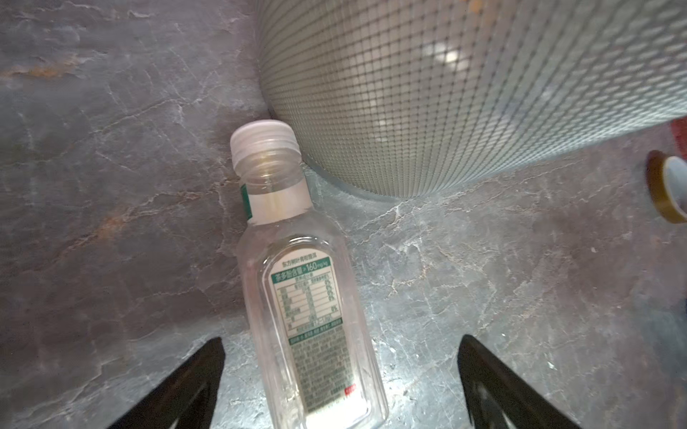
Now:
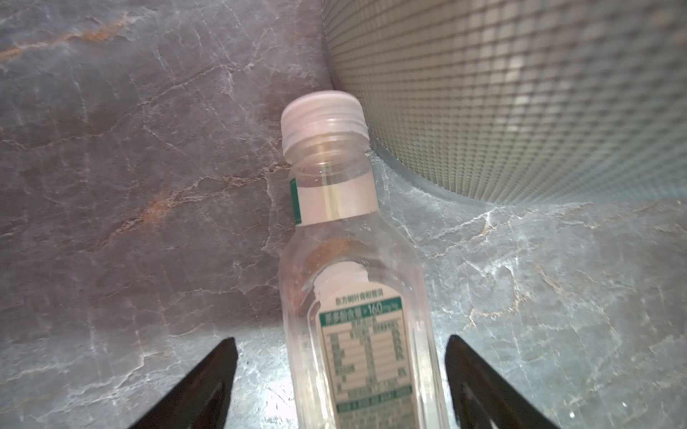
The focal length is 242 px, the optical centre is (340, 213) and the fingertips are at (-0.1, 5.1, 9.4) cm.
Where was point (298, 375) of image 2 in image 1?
[257, 332]
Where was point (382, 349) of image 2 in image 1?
[319, 294]
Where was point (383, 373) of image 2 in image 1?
[320, 311]
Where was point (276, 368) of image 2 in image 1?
[236, 353]
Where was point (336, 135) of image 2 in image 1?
[274, 151]
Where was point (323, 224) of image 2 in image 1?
[270, 218]
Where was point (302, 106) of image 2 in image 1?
[246, 131]
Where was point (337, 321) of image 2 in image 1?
[284, 278]
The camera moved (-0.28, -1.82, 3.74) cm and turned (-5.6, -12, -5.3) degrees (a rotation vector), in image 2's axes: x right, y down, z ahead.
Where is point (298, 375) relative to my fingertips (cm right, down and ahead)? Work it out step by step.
Match in image 1: (257, 332)
Lens distortion: small
With the camera's turn undone = (257, 332) rotated by (5.6, 12, 5.3) degrees = (304, 294)
Disparity in y = 294 − 375 = -81 px
Pixels from centre = 294 − 213 = 81 px
Depth = (focal length × move down − pixels from centre × move ahead) / disparity = (242 × (-1.82) − 81 × 3.74) / (-81) = (-440.44 − 302.94) / (-81) = -743.38 / (-81) = 9.2 cm
Right of the camera ≈ -1.6 cm
Down from the camera ≈ 5.8 cm
From the fingertips = (right, down, depth) − fingertips = (-1.6, 5.8, 9.2) − (-0.1, 5.1, 9.4) = (-1.5, 0.7, -0.2) cm
Between the fingers? yes
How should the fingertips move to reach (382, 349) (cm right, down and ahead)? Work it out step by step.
Match in image 1: (319, 294)
Lens distortion: small
With the camera's turn undone = (319, 294) rotated by (5.6, 12, 5.3) degrees = (364, 269)
Disparity in y = 269 − 349 = -80 px
Pixels from centre = 269 − 213 = 56 px
Depth = (focal length × move down − pixels from centre × move ahead) / disparity = (242 × (-1.82) − 56 × 3.74) / (-80) = (-440.44 − 209.44) / (-80) = -649.88 / (-80) = 8.1 cm
Right of the camera ≈ 1.4 cm
Down from the camera ≈ 4.3 cm
From the fingertips = (right, down, depth) − fingertips = (1.4, 4.3, 8.1) − (-0.1, 5.1, 9.4) = (1.5, -0.8, -1.3) cm
Between the fingers? maybe
